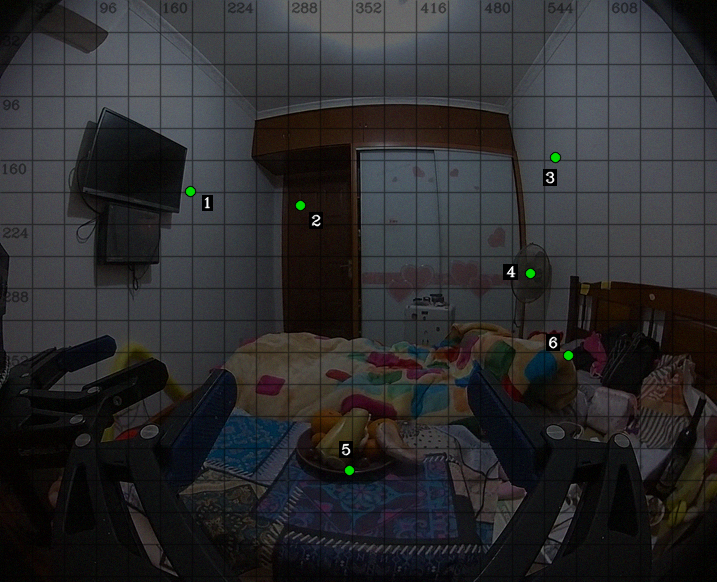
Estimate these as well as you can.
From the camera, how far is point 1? About 5.2 ft.
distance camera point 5 About 1.3 ft.
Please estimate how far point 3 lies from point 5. About 7.2 ft.
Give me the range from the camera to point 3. About 4.5 ft.
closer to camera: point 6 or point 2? Point 6.
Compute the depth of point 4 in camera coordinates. About 5.4 ft.
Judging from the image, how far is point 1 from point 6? About 7.2 ft.
